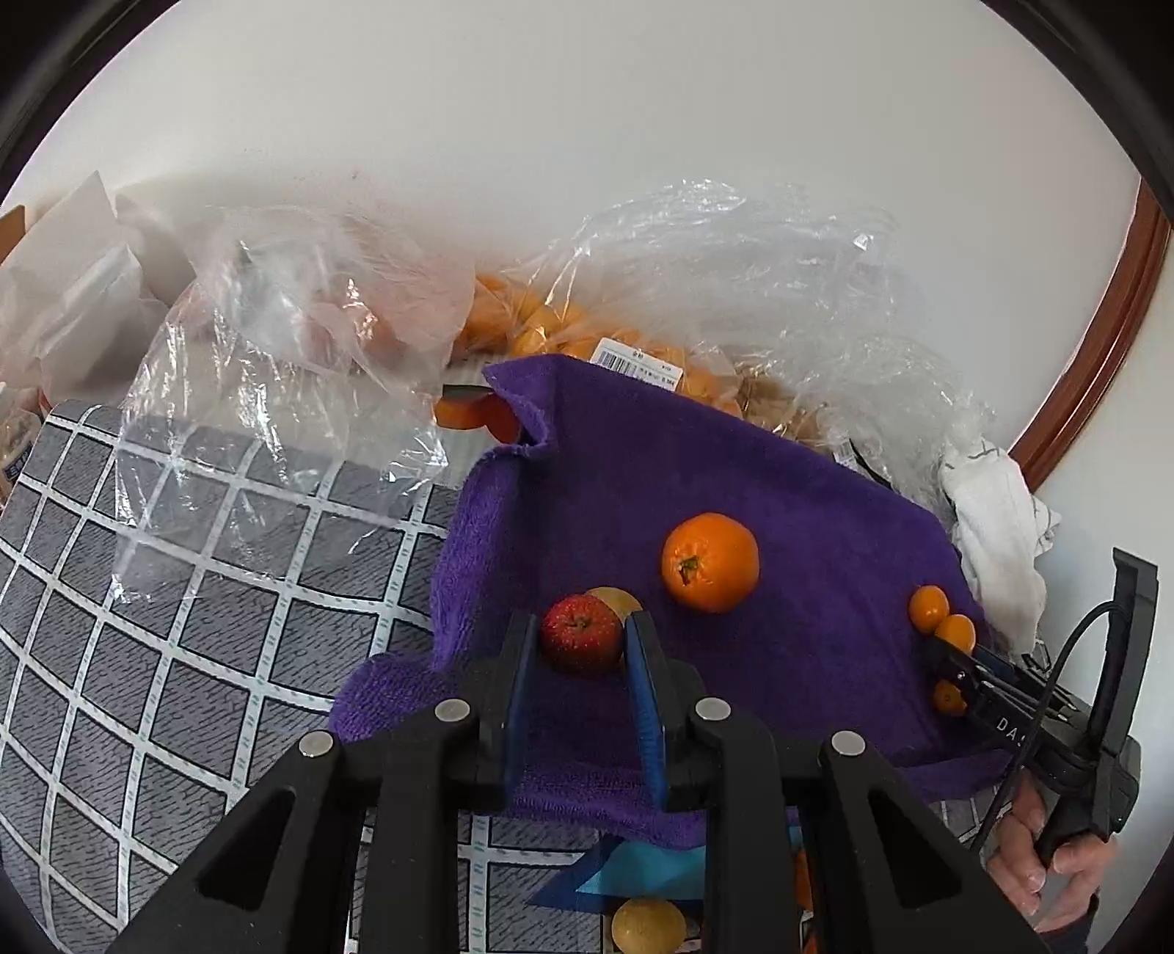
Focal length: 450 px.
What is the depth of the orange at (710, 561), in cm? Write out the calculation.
True span ≈ 4.0 cm
Opposite edges: (691, 608), (730, 518)
Apparent span = √((730 - 691)² + (608 - 518)²) = 98 px
Distance from the camera = focal length · true span / apparent span = 450 · 4.0 / 98 = 18.4 cm
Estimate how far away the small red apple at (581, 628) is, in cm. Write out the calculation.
True span ≈ 2.1 cm
Opposite edges: (581, 594), (581, 674)
Apparent span = 674 - 594 = 80 px
Distance from the camera = focal length · true span / apparent span = 450 · 2.1 / 80 = 11.8 cm
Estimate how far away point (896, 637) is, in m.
0.222
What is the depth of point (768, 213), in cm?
22.0
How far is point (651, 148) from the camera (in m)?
0.249
